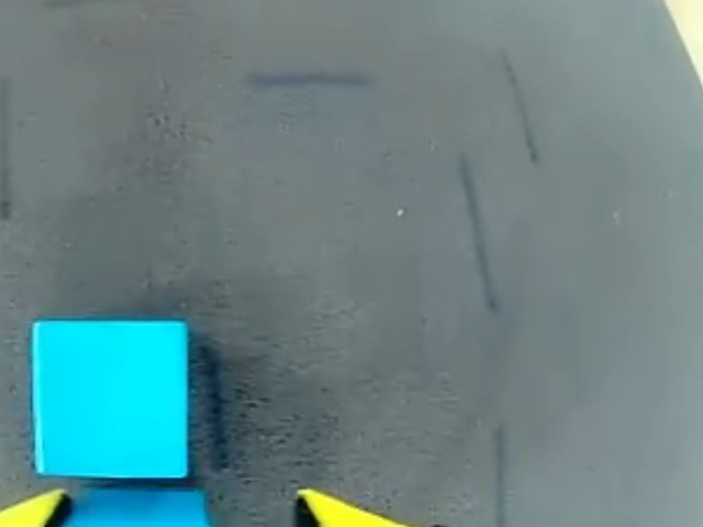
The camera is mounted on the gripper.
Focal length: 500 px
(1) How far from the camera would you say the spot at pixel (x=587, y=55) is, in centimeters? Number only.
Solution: 17.9
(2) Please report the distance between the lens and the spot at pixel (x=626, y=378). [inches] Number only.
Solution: 6.2
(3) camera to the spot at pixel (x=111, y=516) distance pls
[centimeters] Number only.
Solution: 7.9
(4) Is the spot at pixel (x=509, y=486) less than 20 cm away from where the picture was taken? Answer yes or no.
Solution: Yes
